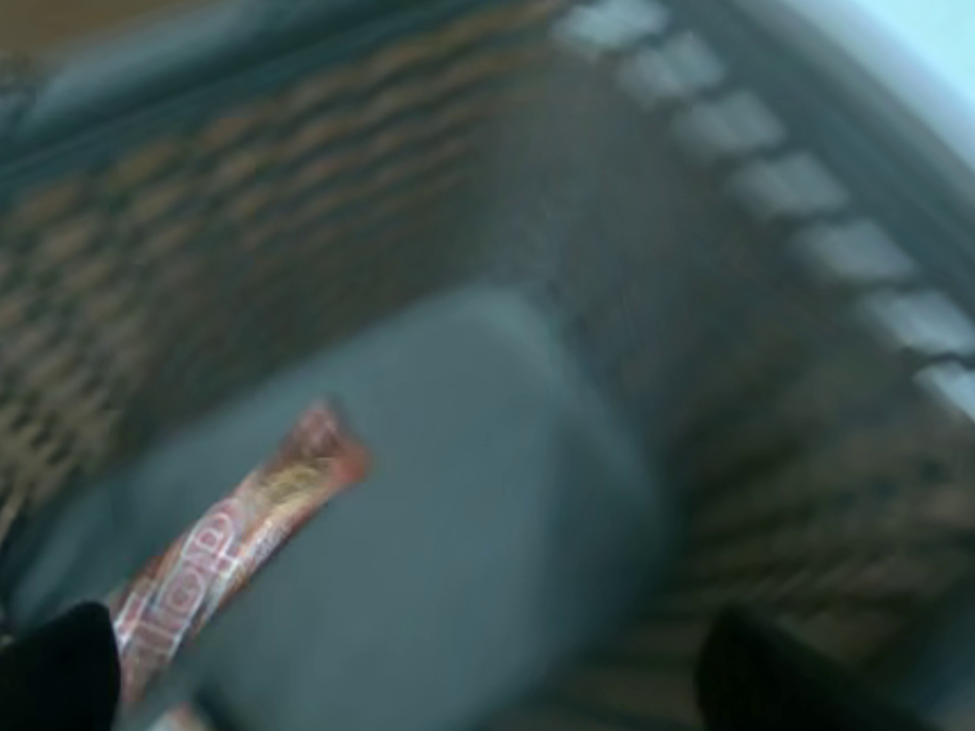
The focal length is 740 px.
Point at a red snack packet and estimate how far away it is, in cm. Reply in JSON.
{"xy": [185, 584], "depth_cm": 40.3}
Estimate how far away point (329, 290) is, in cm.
40.9
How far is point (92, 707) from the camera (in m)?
0.093
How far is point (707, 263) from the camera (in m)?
0.352
